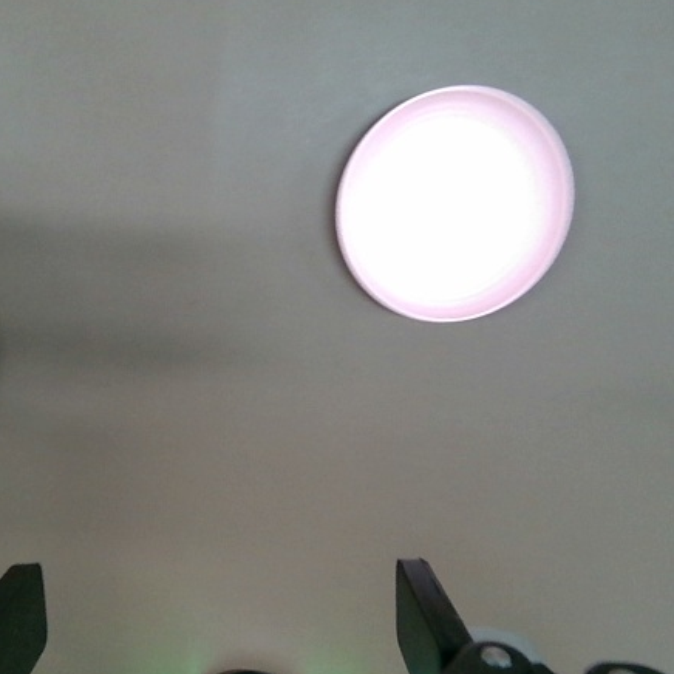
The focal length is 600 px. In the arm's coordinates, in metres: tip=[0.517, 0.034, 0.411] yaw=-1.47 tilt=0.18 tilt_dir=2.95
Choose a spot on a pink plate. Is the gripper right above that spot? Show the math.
Pink plate: pixel (456, 201)
Going straight down, the gripper lands at: (266, 292)
Error right in the image ≈ 0.169 m
Error up in the image ≈ 0.082 m
Image right, in the arm's axes = (cos(yaw), sin(yaw)) = (cos(-1.47), sin(-1.47)) = (0.101, -0.995)
Image up, in the arm's axes = (-sin(yaw), cos(yaw)) = (0.995, 0.101)
Move = error right × image right + error up × image up = 0.169 × (0.101, -0.995) + 0.082 × (0.995, 0.101) = (0.099, -0.160) m
Target = tip + move = (0.517, 0.034) + (0.099, -0.160) = (0.616, -0.126) m
Length of the move = √(0.099² + (-0.160)²) = 0.188 m
Lined up (within 0.02 m)? 0.188 ≥ 0.02, so no
